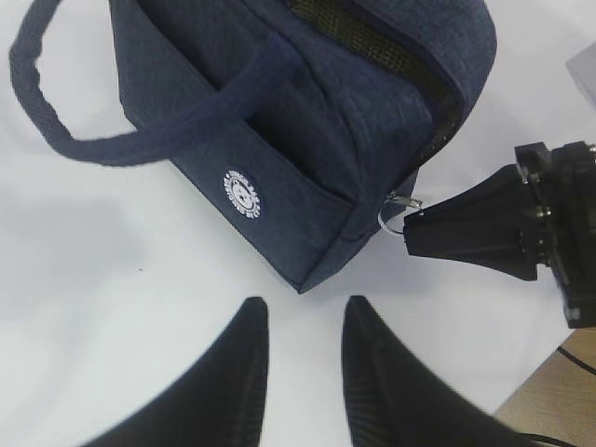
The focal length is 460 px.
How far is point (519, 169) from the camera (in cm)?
22.2
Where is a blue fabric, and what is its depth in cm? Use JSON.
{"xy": [319, 143], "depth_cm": 20.8}
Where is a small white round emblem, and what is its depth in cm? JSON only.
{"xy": [243, 195], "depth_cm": 29.6}
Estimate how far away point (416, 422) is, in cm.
6.6
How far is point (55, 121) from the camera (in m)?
0.198
